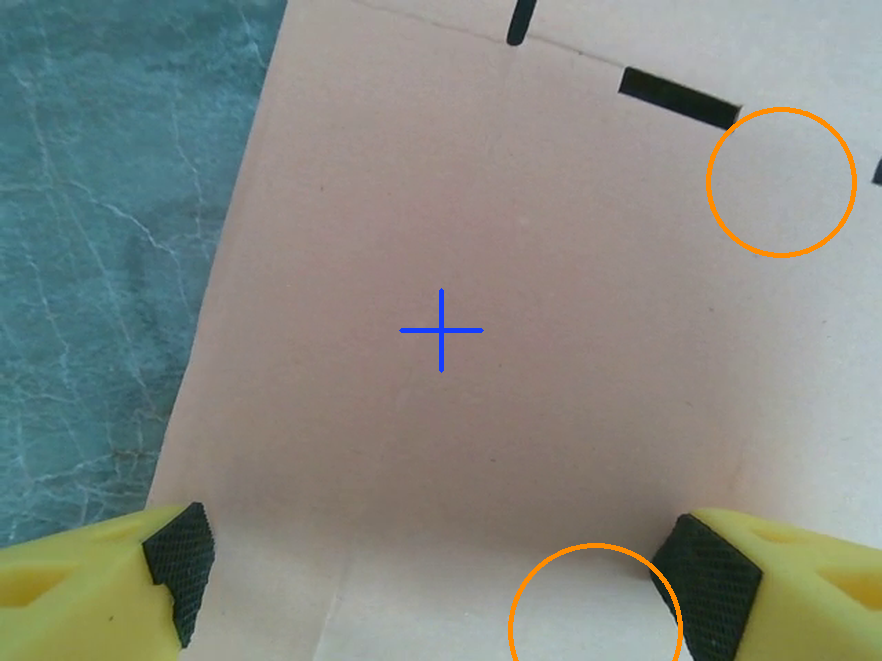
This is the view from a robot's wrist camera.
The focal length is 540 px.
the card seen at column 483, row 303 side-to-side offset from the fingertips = Right by 0.7 cm
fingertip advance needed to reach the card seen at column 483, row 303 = 1.7 cm
